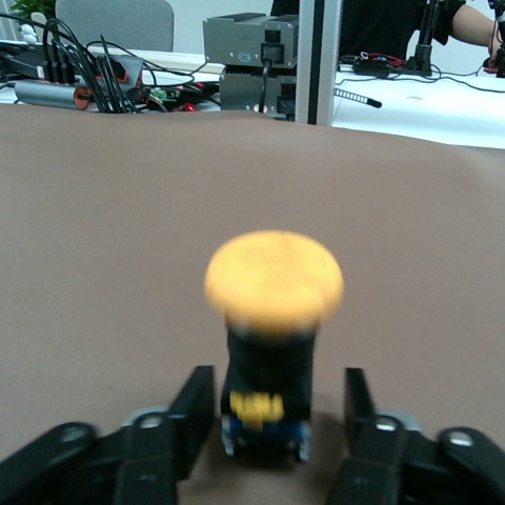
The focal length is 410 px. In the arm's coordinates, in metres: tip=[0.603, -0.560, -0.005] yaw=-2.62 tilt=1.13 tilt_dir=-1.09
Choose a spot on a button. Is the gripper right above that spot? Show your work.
Button: at (275, 279)
Going straight down, the gripper lands at: (278, 411)
Gap right in the image ≈ -0.003 m
Gap up in the image ≈ -0.015 m (measured in the arm's xy plane; from this camera angle, the point appears above the landing spot)
Image right, in the arm's axes = (cos(yaw), sin(yaw)) = (cos(-2.62), sin(-2.62)) = (-0.867, -0.498)
Image up, in the arm's axes = (-sin(yaw), cos(yaw)) = (0.498, -0.867)
Move = gap right × image right + gap up × image up = -0.003 × (-0.867, -0.498) + (-0.015) × (0.498, -0.867) = (-0.005, 0.014) m
New position = tip + move = (0.603, -0.560) + (-0.005, 0.014) = (0.598, -0.546) m
Distance to move = √((-0.005)² + 0.014²) = 0.015 m
Lined up (within 0.02 m)? 0.015 < 0.02, so yes
